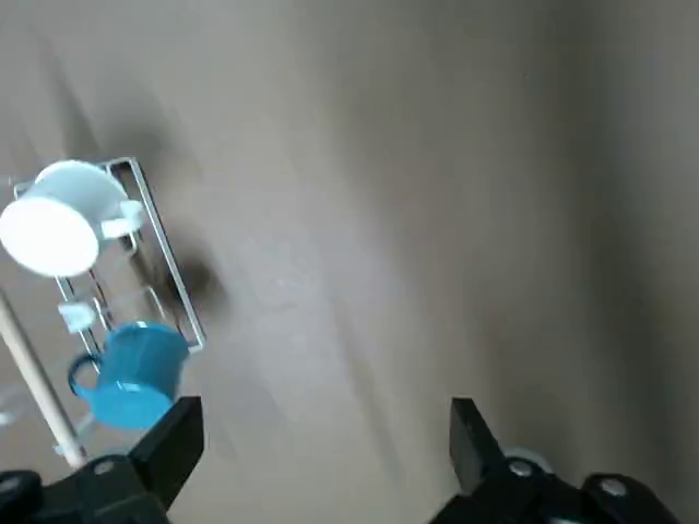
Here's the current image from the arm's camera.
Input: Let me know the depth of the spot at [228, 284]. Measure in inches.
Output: about 19.4 in
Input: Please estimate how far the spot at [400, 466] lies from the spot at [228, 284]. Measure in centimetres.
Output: about 33.3 cm
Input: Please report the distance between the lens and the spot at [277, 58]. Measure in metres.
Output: about 0.427 m
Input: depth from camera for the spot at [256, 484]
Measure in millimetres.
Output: about 570 mm
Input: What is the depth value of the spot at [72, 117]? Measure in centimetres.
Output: about 43.7 cm
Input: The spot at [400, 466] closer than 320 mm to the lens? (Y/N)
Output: N
